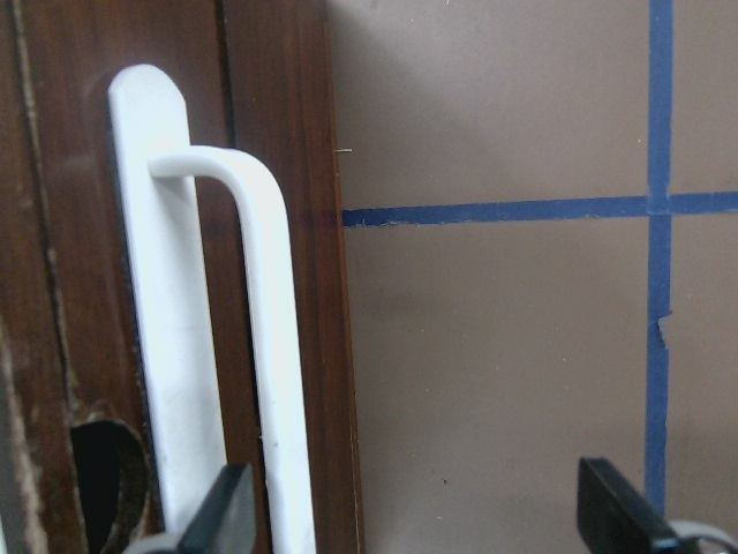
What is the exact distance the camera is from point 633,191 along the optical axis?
25.5cm

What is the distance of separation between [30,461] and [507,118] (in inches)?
9.41

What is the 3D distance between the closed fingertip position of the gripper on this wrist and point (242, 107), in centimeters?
13.5

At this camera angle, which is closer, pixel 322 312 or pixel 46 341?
pixel 46 341

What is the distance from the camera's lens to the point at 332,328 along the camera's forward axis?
0.894ft

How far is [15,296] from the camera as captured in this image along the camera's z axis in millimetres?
102

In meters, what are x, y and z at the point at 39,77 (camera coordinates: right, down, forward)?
(-0.069, -0.040, 0.109)

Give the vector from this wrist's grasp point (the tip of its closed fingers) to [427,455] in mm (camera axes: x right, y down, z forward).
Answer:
(18, 43, 144)

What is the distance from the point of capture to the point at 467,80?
0.881 feet

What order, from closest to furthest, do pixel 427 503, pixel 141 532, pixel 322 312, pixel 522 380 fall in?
pixel 141 532 → pixel 322 312 → pixel 522 380 → pixel 427 503

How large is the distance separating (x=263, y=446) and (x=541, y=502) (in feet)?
0.62

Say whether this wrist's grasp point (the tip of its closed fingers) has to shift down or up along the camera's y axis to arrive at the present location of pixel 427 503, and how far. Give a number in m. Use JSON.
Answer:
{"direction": "down", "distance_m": 0.073}

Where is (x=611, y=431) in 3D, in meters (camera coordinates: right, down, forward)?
(0.122, 0.081, 0.275)

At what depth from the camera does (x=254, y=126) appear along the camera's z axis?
19.6 cm

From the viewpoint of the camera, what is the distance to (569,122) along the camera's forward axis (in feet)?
0.85

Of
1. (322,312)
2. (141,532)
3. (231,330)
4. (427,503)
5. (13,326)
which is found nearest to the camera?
(13,326)

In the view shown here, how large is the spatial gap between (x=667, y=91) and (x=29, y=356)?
26.7cm

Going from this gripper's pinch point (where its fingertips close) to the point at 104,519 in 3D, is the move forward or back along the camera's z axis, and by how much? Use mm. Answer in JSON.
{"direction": "back", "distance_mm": 27}

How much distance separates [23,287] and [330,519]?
0.20 meters

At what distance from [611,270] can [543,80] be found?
3.90 inches

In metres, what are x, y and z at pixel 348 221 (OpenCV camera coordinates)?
(-0.015, -0.029, 0.296)

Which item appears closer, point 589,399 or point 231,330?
point 231,330

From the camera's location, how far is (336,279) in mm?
281

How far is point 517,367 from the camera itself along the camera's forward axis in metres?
0.28

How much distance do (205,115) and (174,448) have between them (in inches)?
3.88

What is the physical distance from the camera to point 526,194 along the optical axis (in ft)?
0.88

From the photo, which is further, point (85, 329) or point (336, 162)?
point (336, 162)
